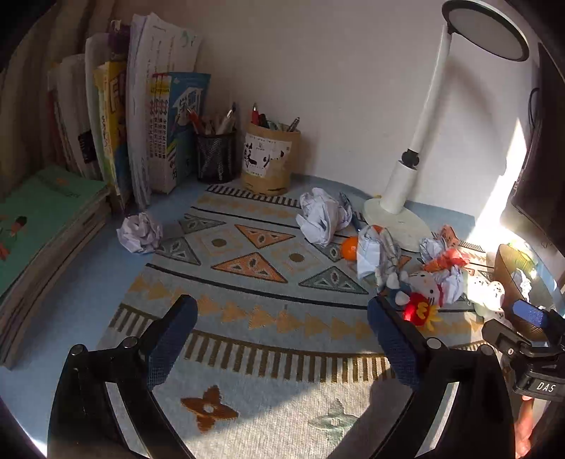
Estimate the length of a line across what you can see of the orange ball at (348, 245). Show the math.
Physical size ≈ 2.9 cm
Edges: (348, 260), (349, 237)
Apparent size = √((349 − 348)² + (260 − 237)²) = 23 px
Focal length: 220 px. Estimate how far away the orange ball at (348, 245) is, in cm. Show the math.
Distance = focal length × physical size ÷ apparent size = 220 × 2.9 ÷ 23 = 27.7 cm
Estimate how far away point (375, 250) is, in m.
0.238
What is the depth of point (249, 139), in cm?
33.6
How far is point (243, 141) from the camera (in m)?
0.415
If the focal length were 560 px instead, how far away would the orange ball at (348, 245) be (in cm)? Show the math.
Distance = focal length × physical size ÷ apparent size = 560 × 2.9 ÷ 23 = 70.6 cm
